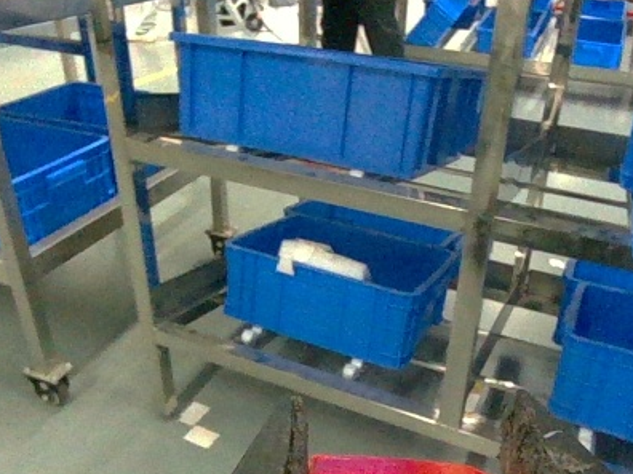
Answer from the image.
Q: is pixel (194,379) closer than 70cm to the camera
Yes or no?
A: No.
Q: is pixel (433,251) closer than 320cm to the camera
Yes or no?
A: Yes.
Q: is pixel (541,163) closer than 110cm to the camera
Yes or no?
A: No.
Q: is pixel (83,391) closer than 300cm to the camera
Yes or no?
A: Yes.
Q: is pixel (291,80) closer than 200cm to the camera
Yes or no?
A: Yes.
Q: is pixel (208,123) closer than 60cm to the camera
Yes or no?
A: No.
